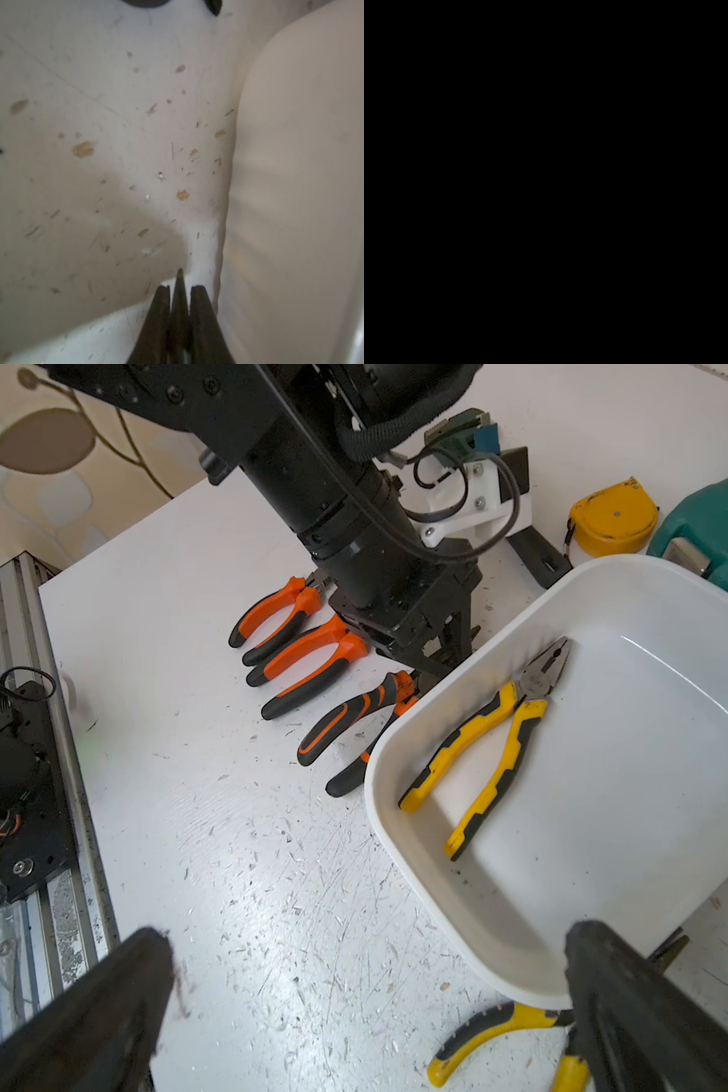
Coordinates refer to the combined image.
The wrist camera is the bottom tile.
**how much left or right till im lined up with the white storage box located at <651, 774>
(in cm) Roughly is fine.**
19 to the right

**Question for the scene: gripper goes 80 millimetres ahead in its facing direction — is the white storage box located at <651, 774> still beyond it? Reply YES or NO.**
YES.

